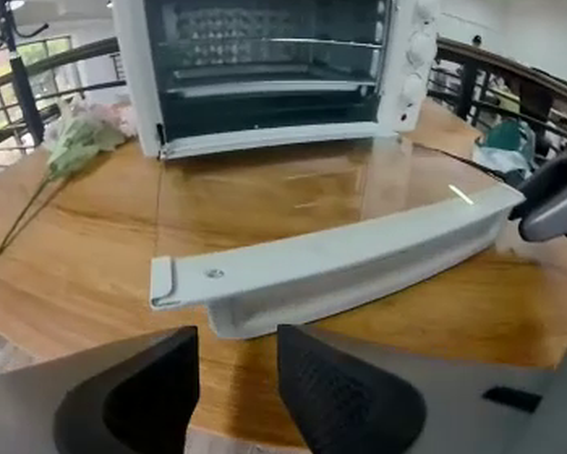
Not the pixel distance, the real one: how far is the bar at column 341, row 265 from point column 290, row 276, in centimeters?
About 2.6 cm, straight-line.
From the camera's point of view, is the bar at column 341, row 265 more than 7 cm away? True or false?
true
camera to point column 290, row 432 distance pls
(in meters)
That's 0.103 m.
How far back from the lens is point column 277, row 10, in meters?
About 0.369 m.
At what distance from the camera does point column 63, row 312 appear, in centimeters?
About 12.4 cm from the camera.
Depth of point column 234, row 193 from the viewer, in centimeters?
24.6 cm, roughly.
